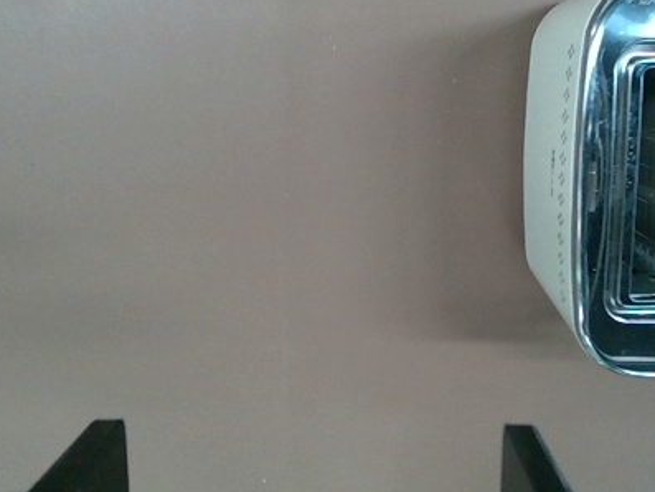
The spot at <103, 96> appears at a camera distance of 56.6 centimeters.
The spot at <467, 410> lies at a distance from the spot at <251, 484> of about 22.7 centimeters.
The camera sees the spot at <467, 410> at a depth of 61.1 centimeters.
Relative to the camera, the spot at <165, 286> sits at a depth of 60.7 centimeters.
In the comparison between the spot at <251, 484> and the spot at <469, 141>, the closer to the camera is the spot at <469, 141>.
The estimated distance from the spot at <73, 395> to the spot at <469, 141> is 45.1 centimeters.
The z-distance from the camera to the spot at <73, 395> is 64.5 centimeters.
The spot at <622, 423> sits 60.0 centimeters from the camera.
